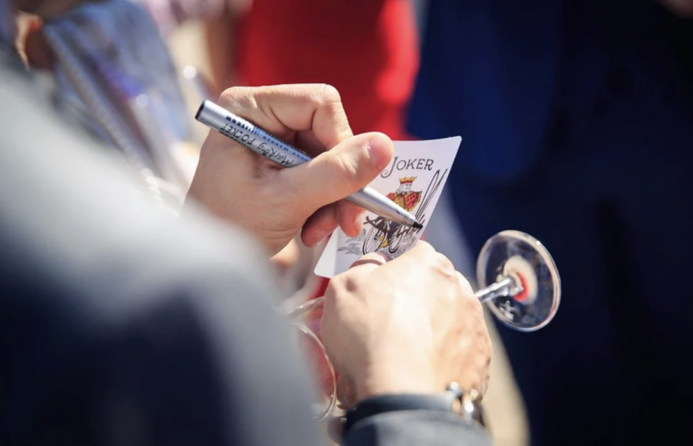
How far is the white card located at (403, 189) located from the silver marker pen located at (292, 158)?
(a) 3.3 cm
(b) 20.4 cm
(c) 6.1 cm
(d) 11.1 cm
c
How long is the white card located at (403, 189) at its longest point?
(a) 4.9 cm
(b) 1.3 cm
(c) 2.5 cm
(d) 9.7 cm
d
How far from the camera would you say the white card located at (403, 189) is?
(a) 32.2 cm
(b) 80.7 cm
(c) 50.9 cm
c
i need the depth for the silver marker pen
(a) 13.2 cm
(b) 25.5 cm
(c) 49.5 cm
c
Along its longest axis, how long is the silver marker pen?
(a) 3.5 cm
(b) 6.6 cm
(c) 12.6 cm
c
